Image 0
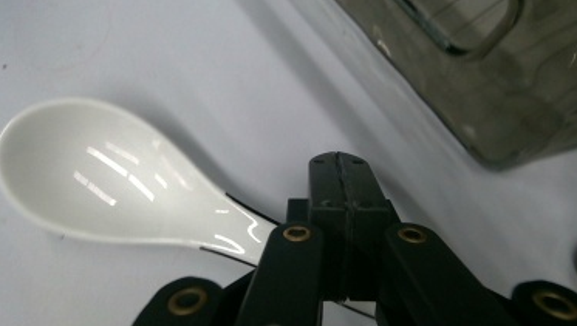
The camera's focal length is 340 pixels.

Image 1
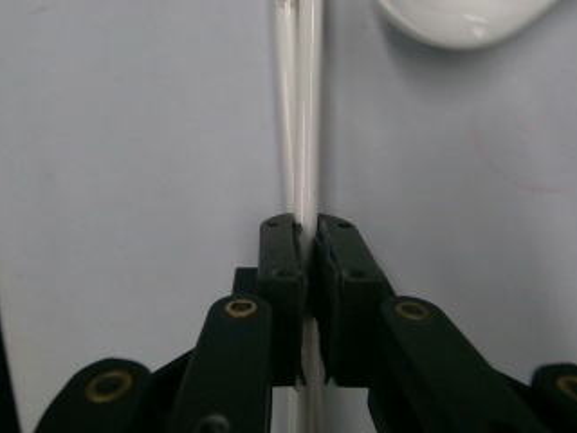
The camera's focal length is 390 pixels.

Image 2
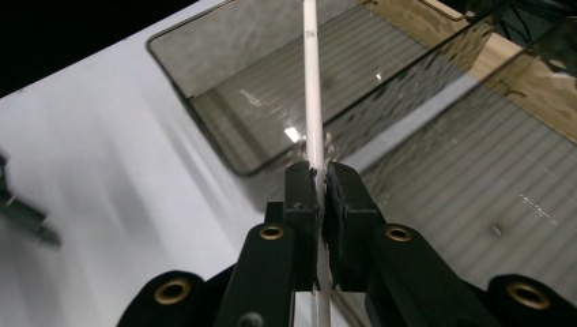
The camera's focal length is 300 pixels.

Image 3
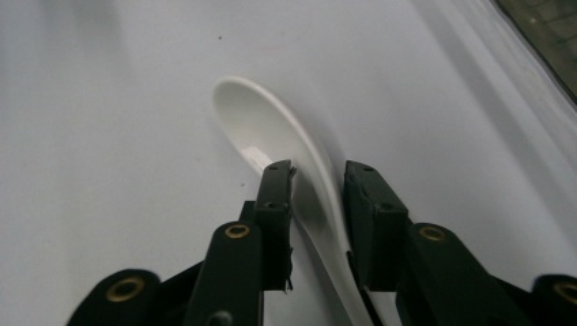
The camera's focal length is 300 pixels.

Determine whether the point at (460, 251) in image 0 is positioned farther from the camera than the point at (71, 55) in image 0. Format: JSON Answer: {"estimate": false}
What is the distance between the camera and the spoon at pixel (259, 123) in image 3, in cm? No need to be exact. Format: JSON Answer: {"estimate_cm": 10}
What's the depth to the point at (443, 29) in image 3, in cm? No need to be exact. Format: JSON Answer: {"estimate_cm": 13}
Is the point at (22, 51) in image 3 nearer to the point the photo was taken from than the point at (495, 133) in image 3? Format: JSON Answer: {"estimate": false}
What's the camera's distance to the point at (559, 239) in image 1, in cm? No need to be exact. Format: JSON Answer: {"estimate_cm": 11}
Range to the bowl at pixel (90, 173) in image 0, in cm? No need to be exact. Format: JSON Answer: {"estimate_cm": 10}
